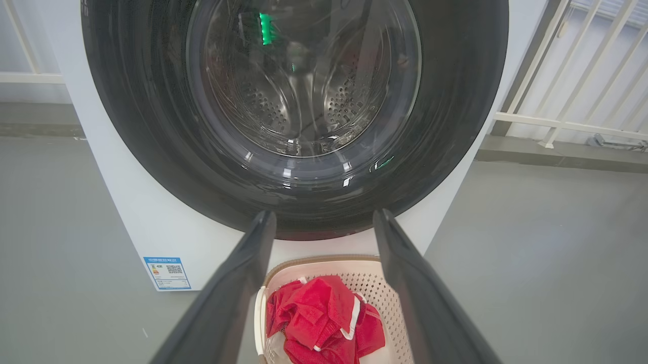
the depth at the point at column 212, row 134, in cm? 36.4
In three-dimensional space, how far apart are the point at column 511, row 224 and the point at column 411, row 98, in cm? 95.6
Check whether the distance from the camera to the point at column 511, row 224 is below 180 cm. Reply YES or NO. YES
